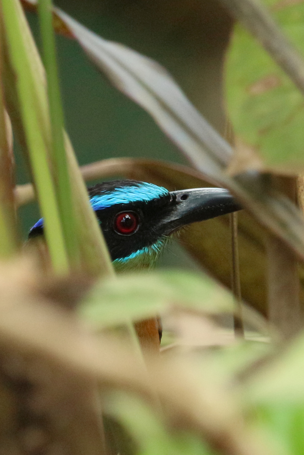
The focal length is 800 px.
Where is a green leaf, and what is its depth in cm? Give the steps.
Pixel: (152, 296)
Opposite edges: (81, 306), (226, 290)
Apparent size = sqrt((226 - 81)^2 + (306 - 290)^2) = 146 px
Actual size ≈ 4.6 cm
Distance = focal length * actual size / apparent size = 800 * 4.6 / 146 = 25.2 cm
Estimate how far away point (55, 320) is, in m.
0.248
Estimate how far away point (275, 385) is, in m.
0.236
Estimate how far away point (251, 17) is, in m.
0.321
